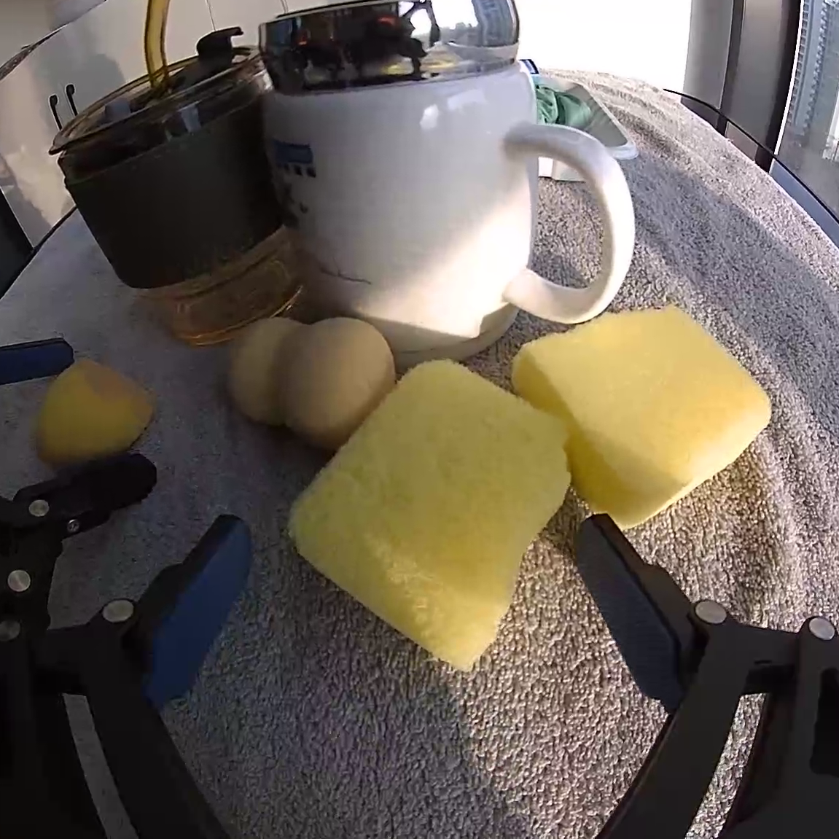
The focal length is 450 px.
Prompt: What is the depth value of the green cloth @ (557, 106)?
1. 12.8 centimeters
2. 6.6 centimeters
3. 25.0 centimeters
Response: 3

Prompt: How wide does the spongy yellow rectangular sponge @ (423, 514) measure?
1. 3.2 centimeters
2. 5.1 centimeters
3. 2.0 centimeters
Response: 2

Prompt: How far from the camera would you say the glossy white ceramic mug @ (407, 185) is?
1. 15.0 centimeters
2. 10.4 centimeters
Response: 2

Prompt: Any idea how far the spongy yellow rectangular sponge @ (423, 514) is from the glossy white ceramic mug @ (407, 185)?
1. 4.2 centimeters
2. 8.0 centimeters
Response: 2

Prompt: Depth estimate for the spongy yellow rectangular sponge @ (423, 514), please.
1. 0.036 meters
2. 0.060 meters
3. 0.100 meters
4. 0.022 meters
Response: 3

